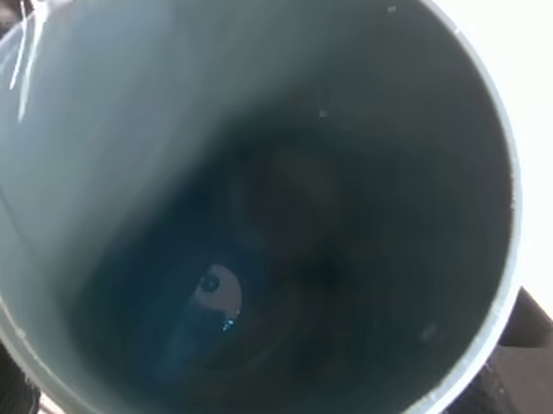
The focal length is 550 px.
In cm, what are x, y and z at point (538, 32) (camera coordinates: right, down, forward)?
(17.0, -11.5, 39.6)

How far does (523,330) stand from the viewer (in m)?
0.090

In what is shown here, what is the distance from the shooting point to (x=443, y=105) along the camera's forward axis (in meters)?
0.086

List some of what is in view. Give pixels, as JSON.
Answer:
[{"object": "teal cup", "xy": [146, 107]}]

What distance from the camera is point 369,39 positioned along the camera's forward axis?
0.291ft

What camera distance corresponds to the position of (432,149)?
92 mm

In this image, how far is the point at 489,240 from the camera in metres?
0.078

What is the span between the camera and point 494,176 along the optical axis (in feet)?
0.256

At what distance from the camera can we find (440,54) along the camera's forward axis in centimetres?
8.2

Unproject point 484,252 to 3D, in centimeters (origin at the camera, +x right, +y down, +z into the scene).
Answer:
(2.7, 0.6, 7.9)

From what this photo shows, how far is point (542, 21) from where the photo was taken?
397 mm
